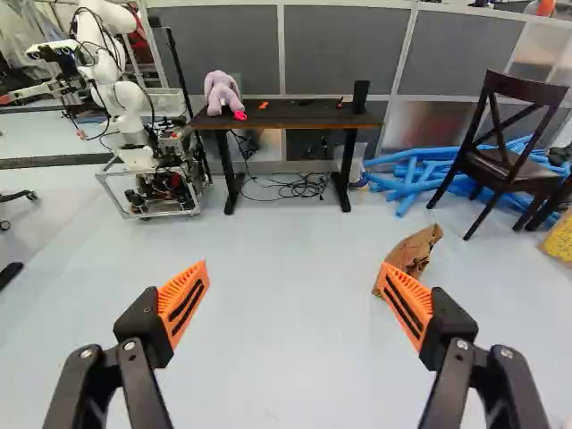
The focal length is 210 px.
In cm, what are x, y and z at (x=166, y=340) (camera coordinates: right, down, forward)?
(-7.1, 6.6, 11.9)

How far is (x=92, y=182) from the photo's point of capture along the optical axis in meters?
1.920

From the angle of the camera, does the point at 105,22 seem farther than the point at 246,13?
No

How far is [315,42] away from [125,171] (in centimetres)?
148.5

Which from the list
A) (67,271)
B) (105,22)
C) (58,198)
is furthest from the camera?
(58,198)

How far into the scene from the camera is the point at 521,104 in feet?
5.559

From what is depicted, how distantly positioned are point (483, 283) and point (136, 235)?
6.967 ft

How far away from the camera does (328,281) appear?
46.01 inches

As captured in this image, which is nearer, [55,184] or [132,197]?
[132,197]

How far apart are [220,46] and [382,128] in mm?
1378

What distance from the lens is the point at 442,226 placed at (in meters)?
1.517

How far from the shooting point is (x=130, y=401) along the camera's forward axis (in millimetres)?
82

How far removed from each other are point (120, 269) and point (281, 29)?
5.859 feet

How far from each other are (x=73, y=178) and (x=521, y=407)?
293.1 centimetres

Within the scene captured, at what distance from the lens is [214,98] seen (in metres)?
1.200

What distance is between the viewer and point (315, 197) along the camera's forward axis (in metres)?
1.765

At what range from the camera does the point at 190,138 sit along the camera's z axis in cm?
146.9

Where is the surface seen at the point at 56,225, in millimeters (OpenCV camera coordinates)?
(-1680, 19, 1468)

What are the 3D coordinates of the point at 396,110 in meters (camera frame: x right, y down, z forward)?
(0.833, -0.916, 1.727)

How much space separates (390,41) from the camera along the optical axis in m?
1.431

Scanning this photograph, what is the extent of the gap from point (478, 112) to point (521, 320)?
1137mm

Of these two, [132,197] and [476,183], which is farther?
[476,183]

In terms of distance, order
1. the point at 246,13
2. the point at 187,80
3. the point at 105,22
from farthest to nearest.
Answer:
the point at 187,80 > the point at 246,13 > the point at 105,22
